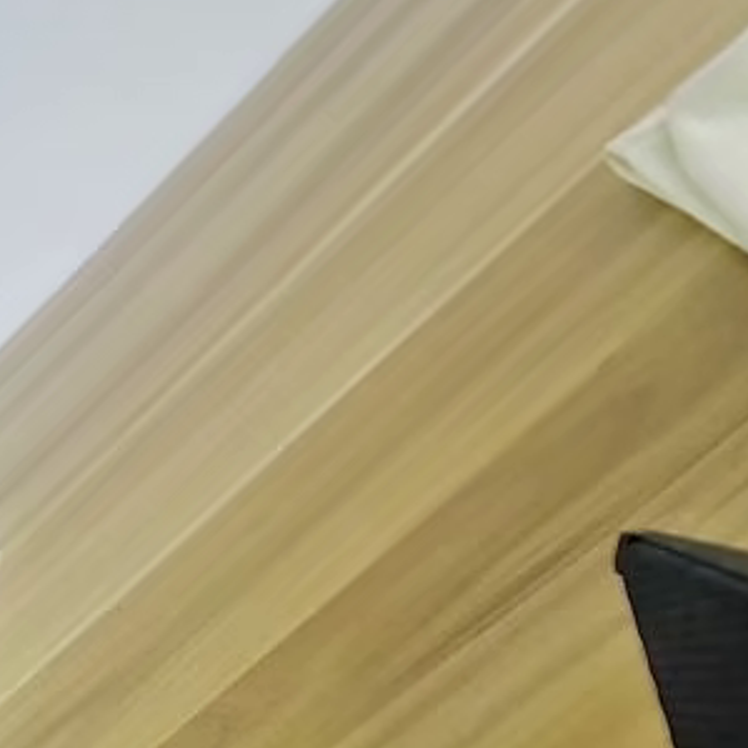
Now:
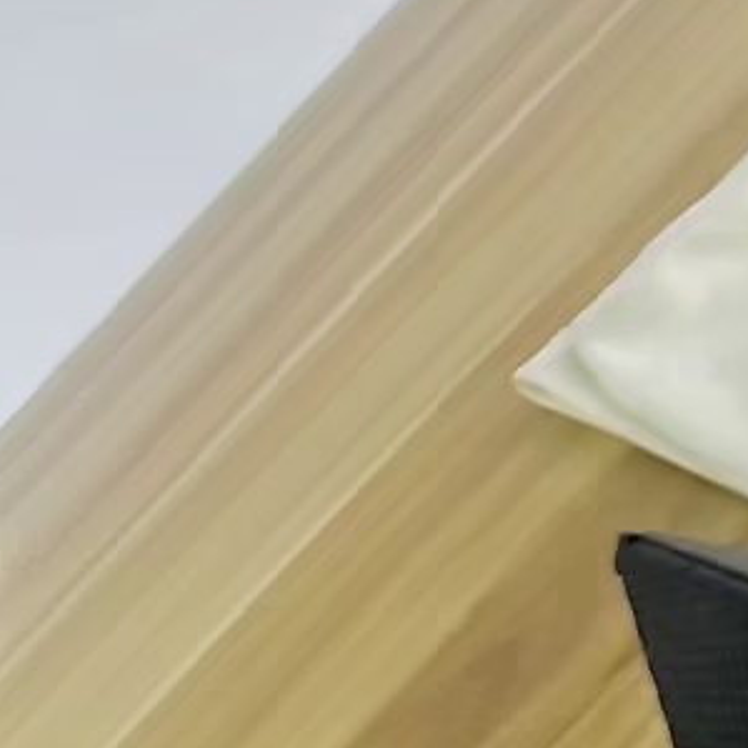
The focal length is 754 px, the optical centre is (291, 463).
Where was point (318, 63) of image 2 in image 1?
out of view
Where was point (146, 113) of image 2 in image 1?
out of view
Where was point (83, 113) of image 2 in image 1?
out of view
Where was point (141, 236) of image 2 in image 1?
[241, 47]
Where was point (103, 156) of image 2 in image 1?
out of view
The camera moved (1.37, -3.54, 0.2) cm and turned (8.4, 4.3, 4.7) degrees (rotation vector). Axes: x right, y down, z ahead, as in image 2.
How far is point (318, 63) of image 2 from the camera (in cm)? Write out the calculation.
Match in image 1: out of view, so can't triangulate
Estimated depth ≈ 51.8 cm
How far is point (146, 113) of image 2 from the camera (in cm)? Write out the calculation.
Match in image 1: out of view, so can't triangulate
Estimated depth ≈ 49.9 cm
